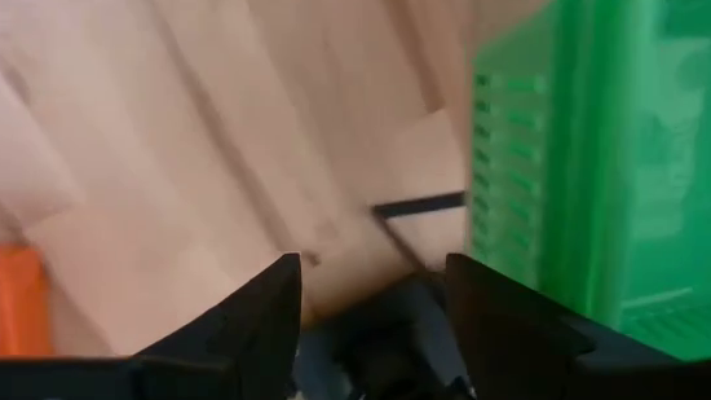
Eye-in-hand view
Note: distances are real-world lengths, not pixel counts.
Query: How far do you reckon point 436,123 is from point 102,211? Use a full sentence.
Result: Taking depth into account, point 436,123 and point 102,211 are 22.0 cm apart.
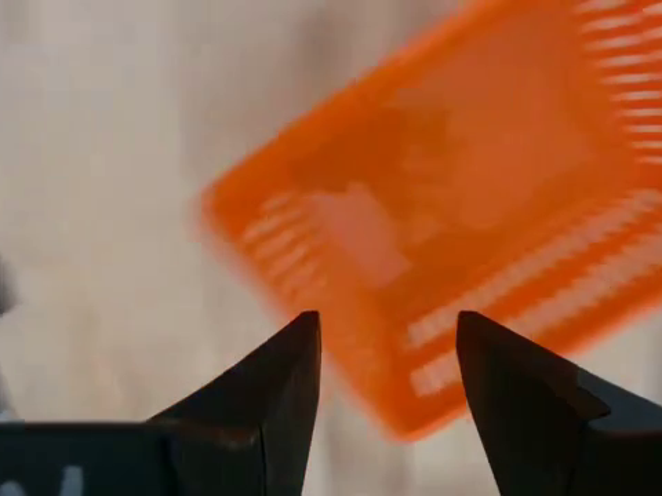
Query: How far do you reckon point 32,116 is from point 468,68? Use a full sentence.
Result: Taking depth into account, point 32,116 and point 468,68 are 15.8 cm apart.
